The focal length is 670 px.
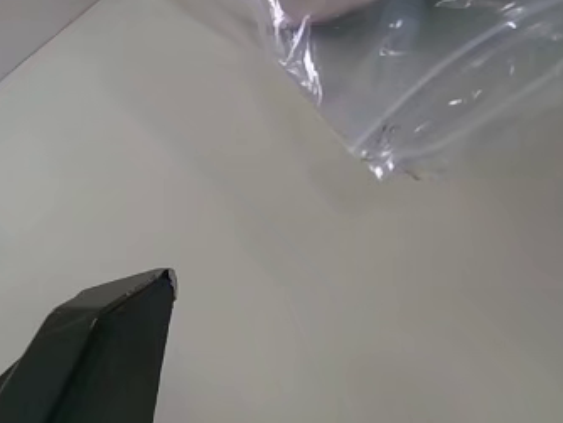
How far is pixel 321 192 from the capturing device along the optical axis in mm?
217

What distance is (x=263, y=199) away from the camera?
21.6 centimetres

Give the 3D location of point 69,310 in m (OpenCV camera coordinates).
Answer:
(-0.025, 0.012, 0.080)

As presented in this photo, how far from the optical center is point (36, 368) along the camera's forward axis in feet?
0.23

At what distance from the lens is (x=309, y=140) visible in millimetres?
228

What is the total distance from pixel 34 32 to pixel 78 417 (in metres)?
0.23

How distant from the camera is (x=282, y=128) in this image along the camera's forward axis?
0.758ft

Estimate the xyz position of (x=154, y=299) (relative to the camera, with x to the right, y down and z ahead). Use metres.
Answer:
(-0.018, 0.012, 0.095)

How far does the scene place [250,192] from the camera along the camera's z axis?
0.22 meters

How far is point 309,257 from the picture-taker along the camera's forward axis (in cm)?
20.3

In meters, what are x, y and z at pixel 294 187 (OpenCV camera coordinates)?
(0.004, -0.007, 0.219)

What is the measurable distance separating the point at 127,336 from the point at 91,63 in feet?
0.65

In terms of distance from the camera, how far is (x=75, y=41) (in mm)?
268

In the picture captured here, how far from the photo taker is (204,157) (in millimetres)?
227
